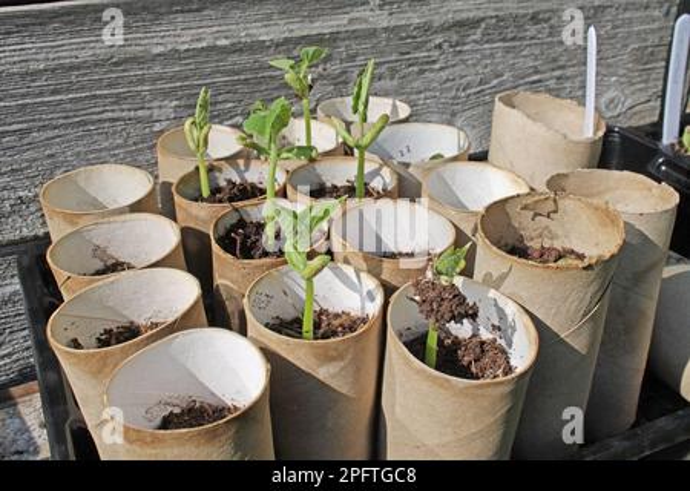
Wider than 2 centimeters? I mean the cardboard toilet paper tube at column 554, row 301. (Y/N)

Y

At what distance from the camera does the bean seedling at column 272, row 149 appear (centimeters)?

36.1 centimeters

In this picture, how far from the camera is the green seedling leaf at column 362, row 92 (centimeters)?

38.2 centimeters

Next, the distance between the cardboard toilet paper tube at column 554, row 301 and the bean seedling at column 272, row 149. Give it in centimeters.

10.8 centimeters

